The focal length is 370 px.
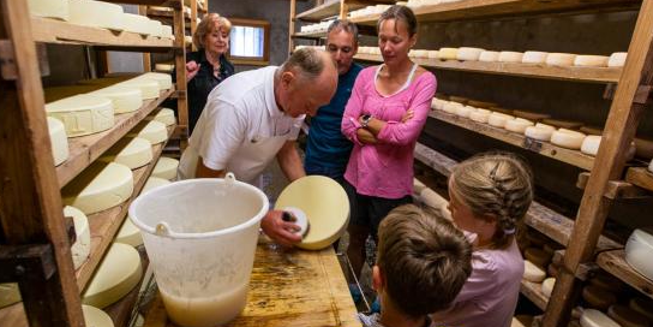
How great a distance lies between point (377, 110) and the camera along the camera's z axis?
216cm

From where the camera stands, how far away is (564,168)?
2.14 m

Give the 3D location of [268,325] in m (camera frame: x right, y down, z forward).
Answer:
(-0.16, 0.44, 0.99)

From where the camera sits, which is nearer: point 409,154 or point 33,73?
point 33,73

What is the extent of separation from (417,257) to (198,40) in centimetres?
349

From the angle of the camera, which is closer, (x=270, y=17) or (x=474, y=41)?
(x=474, y=41)

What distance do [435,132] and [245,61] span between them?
21.9ft

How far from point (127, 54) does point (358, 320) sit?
14.3 feet

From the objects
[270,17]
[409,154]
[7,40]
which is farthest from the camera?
[270,17]

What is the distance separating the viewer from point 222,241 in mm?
842

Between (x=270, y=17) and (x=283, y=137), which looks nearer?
(x=283, y=137)

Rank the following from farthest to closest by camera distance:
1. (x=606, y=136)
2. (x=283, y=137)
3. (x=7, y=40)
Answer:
(x=283, y=137) > (x=606, y=136) > (x=7, y=40)

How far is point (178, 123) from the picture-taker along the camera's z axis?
3267 millimetres

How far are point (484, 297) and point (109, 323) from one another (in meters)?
1.11

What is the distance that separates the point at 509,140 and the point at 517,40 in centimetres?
96

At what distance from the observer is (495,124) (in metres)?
2.11

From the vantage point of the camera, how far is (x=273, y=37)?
9.10m

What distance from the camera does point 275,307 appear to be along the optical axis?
1059 mm

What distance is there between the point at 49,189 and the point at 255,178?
4.46 feet

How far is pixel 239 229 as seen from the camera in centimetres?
84

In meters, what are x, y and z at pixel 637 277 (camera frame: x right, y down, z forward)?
(1.17, 0.43, 1.36)

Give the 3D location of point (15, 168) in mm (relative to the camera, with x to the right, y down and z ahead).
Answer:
(-488, 9, 578)

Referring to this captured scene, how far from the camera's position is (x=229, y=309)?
971mm
